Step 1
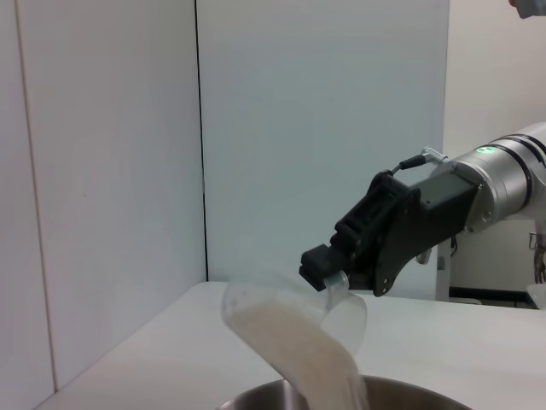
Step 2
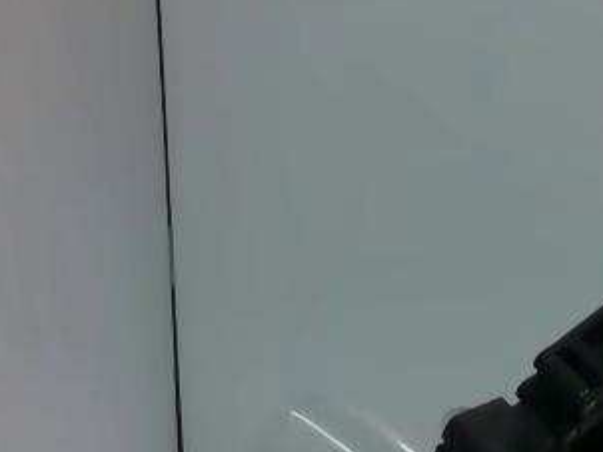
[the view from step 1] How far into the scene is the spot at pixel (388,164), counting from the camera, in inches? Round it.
32 inches
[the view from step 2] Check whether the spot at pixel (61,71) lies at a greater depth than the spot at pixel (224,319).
Nope
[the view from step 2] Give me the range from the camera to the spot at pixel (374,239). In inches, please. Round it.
34 inches
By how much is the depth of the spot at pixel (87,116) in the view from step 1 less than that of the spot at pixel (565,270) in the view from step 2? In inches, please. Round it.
8 inches
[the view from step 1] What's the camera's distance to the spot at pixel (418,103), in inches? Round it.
30 inches
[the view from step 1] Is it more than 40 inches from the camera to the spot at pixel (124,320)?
Nope
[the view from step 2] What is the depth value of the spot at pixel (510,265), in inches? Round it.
33 inches
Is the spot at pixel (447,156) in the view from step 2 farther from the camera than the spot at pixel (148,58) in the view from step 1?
Yep
